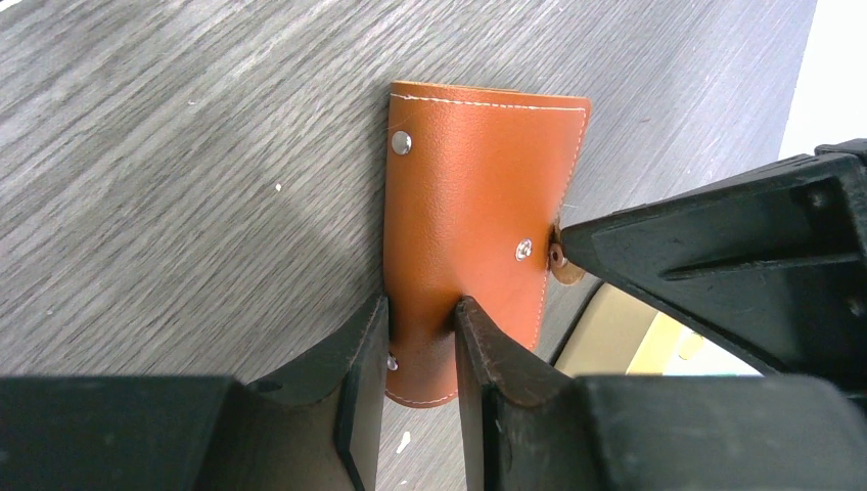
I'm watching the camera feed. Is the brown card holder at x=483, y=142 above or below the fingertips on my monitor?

Above.

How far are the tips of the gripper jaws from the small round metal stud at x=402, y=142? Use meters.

Approximately 0.055m.

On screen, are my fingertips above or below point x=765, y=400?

Above.

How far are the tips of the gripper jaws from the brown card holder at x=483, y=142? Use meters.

Approximately 0.058m.

